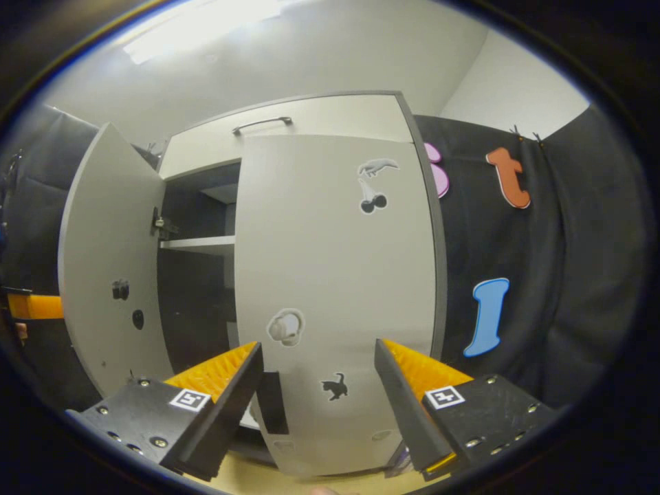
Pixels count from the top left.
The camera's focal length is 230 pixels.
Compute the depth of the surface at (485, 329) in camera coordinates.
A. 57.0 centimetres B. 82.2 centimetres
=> A.
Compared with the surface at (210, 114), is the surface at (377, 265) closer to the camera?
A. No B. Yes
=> B.
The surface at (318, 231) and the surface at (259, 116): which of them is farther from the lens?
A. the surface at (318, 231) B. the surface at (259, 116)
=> B.
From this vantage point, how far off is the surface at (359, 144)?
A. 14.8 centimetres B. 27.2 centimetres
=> B.
